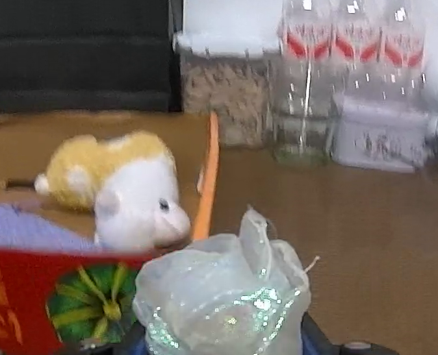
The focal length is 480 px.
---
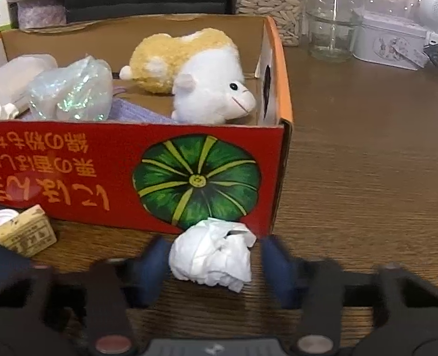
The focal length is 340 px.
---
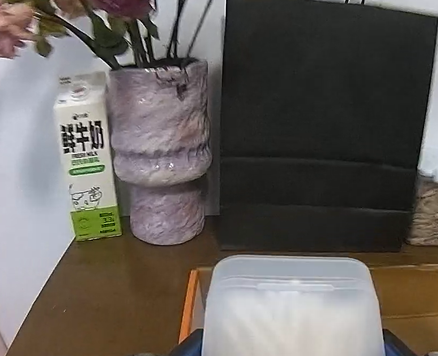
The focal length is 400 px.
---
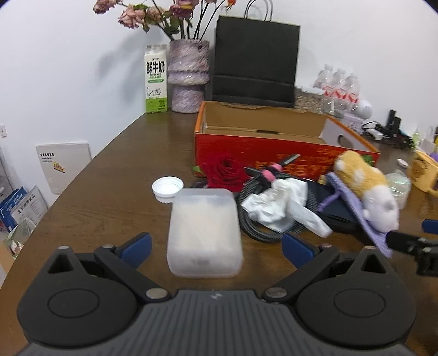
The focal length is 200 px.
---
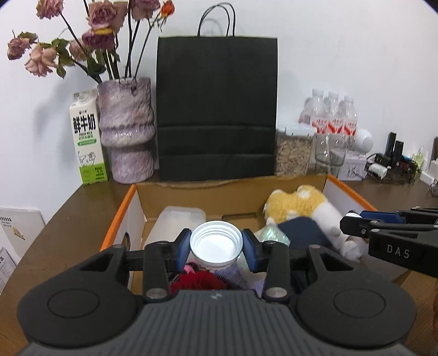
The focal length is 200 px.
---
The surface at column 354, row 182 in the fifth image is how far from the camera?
The distance between the lens and the surface at column 354, row 182 in the fifth image is 47.0 cm.

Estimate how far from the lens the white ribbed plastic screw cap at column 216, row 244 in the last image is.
The depth of the white ribbed plastic screw cap at column 216, row 244 in the last image is 13.9 cm.

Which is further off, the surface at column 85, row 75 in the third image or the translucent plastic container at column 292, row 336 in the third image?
Given the surface at column 85, row 75 in the third image and the translucent plastic container at column 292, row 336 in the third image, the farther one from the lens is the surface at column 85, row 75 in the third image.

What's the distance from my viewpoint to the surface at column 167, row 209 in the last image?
From the lens, the surface at column 167, row 209 in the last image is about 28.2 cm away.

